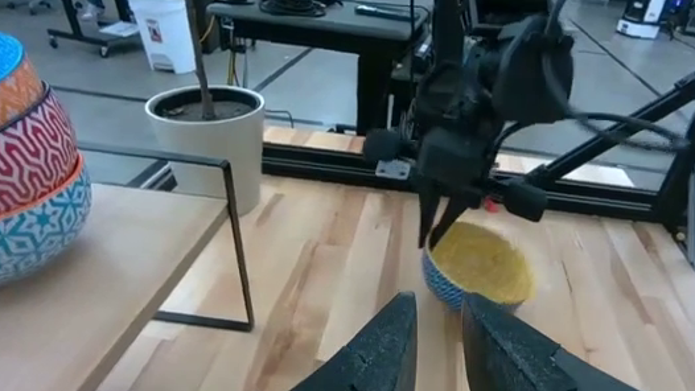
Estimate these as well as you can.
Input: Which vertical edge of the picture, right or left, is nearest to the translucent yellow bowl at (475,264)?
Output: Right.
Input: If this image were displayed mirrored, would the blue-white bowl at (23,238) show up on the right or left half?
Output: Right.
